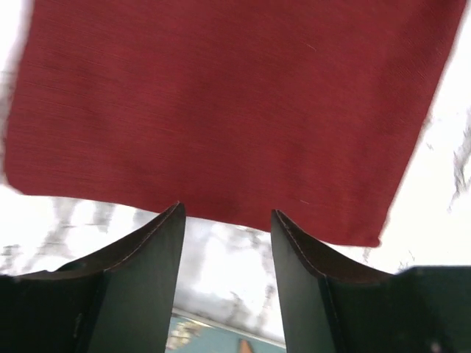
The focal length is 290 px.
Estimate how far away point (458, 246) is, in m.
0.246
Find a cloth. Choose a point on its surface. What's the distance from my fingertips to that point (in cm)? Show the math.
Where the fingertips would meet: pixel (225, 216), depth ≈ 14.9 cm
Cloth: pixel (239, 109), depth ≈ 18.5 cm
Forward = object depth − fingertip depth = 18.5 − 14.9 = 3.6 cm
Right of the fingertips ≈ 0.8 cm
Down from the fingertips ≈ -6.4 cm
Distance = √(forward² + right² + down²) = √(3.6² + 0.8² + (-6.4)²) = 7.4 cm
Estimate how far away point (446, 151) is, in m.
0.220
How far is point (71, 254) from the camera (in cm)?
19.7
